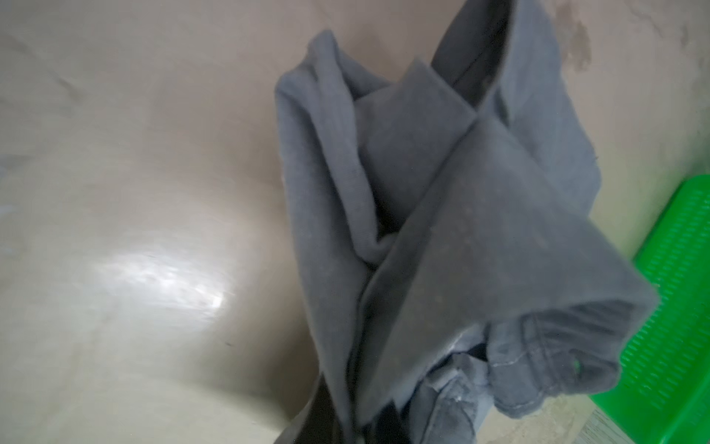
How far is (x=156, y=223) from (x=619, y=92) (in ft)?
1.327

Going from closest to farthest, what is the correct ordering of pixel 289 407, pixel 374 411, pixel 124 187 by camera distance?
pixel 374 411 → pixel 124 187 → pixel 289 407

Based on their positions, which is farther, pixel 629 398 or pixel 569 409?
pixel 569 409

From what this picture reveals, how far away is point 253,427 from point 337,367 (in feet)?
0.526

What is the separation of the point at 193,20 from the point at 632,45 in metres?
0.369

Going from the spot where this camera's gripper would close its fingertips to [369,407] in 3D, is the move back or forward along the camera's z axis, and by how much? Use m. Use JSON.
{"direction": "back", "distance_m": 0.028}

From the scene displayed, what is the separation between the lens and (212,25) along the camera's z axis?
0.390 feet

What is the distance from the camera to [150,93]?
11.6 cm

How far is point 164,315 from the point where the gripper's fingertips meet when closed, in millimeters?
114

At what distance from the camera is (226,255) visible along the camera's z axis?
0.145 m

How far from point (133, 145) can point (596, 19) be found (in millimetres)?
350

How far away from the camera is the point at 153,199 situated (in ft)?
0.415

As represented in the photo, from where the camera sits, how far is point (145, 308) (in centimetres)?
13.7

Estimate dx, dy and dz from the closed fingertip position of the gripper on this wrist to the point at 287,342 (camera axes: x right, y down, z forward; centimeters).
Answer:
(-4.3, 3.0, 8.0)

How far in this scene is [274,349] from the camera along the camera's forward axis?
0.172 metres

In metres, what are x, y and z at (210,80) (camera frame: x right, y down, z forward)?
(-0.069, -0.064, 0.124)

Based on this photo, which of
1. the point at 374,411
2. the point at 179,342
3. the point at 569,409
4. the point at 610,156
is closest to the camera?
the point at 374,411

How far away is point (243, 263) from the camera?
0.492ft

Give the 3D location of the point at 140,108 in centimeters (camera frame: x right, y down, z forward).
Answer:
(-9.8, -4.8, 11.6)

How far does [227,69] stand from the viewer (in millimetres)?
125

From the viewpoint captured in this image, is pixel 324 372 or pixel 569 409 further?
pixel 569 409

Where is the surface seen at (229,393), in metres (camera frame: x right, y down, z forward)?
(-0.082, 0.109, 0.168)

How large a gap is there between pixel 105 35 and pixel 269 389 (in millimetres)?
205

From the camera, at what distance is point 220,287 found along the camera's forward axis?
0.487ft

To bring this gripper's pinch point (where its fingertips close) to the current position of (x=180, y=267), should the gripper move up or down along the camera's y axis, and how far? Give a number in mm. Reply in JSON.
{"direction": "up", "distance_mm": 25}

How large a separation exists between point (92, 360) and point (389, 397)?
0.543ft

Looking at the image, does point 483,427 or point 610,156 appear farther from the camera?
point 483,427
